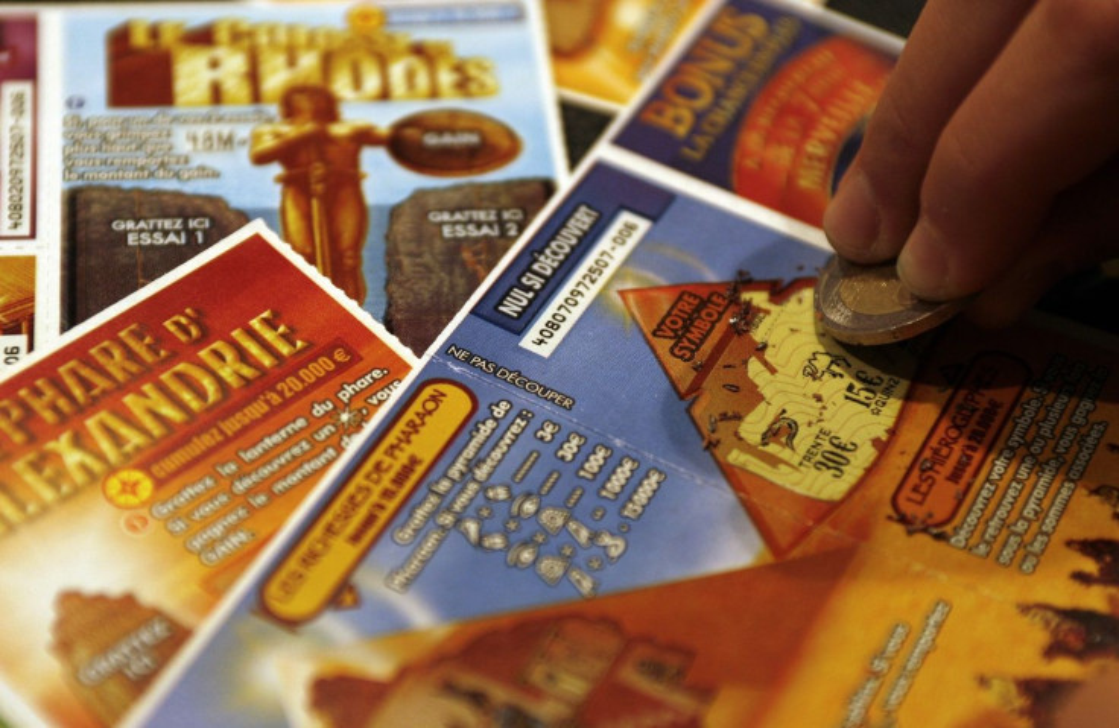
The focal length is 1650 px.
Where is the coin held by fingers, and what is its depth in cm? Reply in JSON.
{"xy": [873, 304], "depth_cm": 29.6}
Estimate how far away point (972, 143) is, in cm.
26.1
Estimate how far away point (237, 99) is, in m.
0.35
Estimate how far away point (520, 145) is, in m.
0.34
